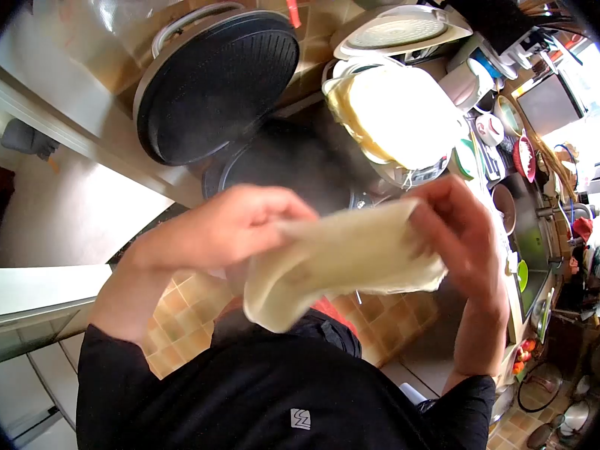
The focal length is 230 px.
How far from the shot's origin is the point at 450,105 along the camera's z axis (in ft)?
1.507

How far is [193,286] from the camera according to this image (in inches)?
47.37

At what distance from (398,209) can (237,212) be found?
5.10 inches

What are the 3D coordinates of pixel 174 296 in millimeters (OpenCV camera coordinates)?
(-777, 441, 1228)

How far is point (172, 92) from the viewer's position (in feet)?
0.660

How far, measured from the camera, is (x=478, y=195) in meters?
0.623

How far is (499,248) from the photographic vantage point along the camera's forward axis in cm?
60.7

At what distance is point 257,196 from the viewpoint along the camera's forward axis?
0.189 m

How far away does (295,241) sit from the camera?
0.669 ft

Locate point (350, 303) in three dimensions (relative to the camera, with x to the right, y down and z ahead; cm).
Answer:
(30.4, 46.9, 130.8)

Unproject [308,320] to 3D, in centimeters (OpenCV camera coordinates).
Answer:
(1.7, 19.1, 43.7)

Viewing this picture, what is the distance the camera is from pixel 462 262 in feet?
0.505

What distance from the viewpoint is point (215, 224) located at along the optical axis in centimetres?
16.7
